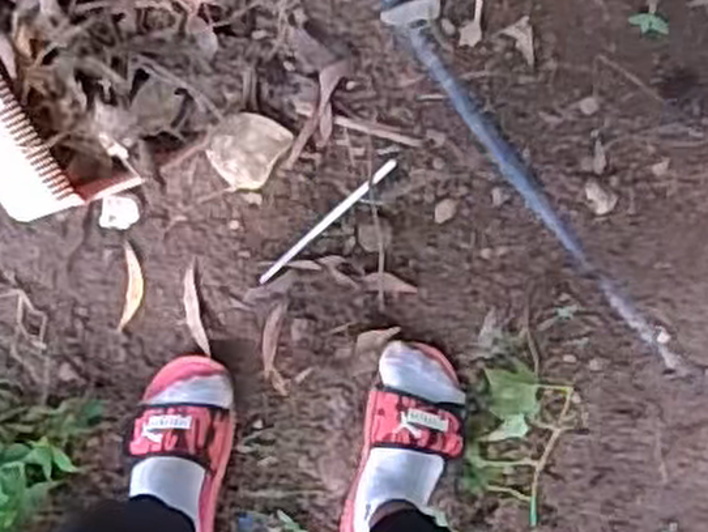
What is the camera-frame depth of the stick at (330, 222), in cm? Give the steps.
Edge pixels: (258, 283), (396, 160)
Actual span parallel to the image plane ~ 20.6 cm
Span in the image = sqrt((396 - 258)**2 + (283 - 160)**2) = 185 px
Focal length ~ 1040 px
Distance = focal length * actual span / span in the image = 1040 * 20.6 / 185 = 115.8 cm
